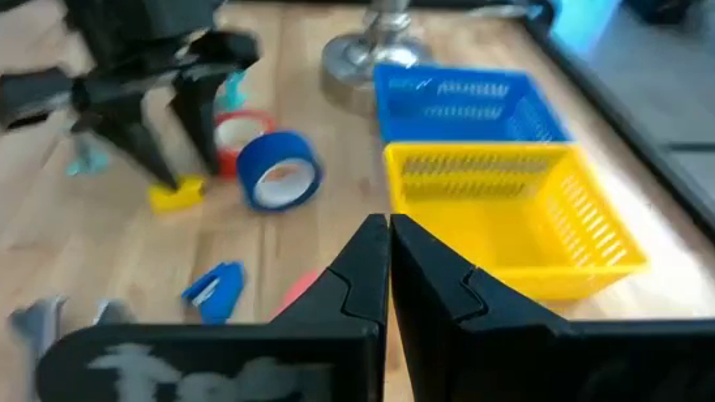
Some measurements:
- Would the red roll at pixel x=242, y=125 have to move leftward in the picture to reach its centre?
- no
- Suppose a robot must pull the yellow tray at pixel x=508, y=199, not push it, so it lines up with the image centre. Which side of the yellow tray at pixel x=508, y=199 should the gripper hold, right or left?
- left
